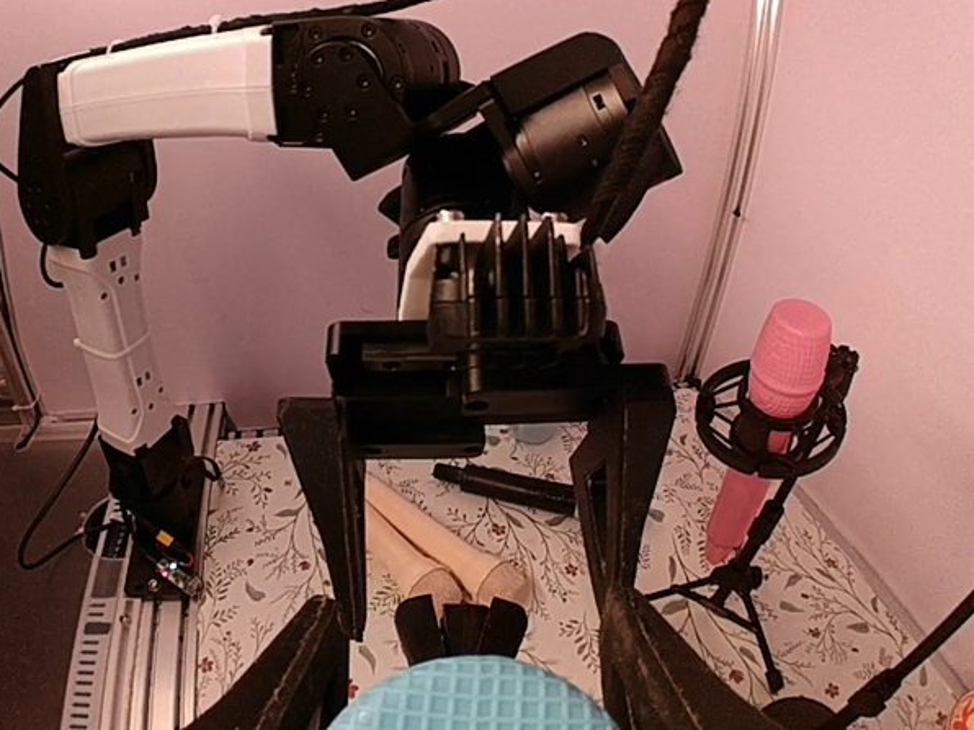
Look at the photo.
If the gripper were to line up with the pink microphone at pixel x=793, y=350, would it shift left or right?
The pink microphone at pixel x=793, y=350? right.
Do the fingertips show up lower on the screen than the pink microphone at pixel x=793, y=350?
Yes.
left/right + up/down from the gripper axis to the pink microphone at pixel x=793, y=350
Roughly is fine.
Move 17 cm right and 3 cm down.
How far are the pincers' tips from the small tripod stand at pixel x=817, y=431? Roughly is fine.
My estimate: 28 cm.
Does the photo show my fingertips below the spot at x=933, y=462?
Yes.
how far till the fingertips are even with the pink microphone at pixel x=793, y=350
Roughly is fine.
About 17 cm.
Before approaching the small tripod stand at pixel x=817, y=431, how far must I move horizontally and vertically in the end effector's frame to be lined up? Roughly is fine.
Move 21 cm right and 9 cm down.
